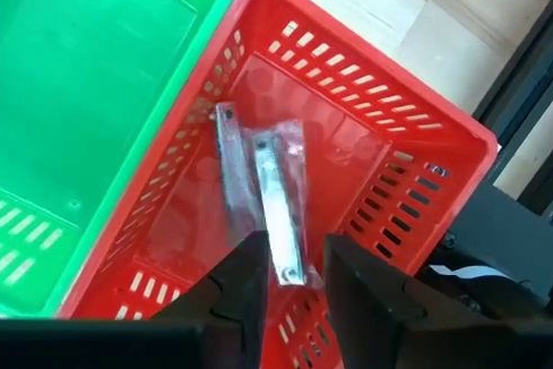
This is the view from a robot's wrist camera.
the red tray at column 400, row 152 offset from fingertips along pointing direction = 83 mm
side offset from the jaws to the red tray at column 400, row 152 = right: 60 mm
